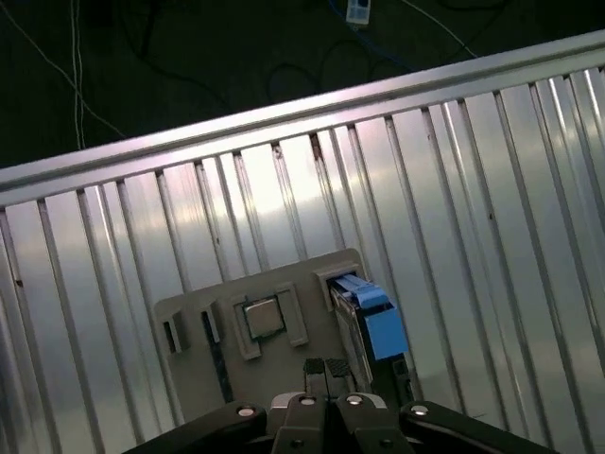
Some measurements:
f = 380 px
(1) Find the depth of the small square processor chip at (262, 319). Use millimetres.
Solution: About 357 mm.
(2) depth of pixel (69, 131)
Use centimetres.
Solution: About 119.6 cm.
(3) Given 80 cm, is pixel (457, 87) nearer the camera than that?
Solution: Yes.
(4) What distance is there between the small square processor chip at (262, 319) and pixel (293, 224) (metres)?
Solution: About 0.099 m.
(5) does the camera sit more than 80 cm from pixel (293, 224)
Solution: No.
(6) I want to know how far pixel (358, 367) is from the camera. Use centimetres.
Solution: About 27.0 cm.
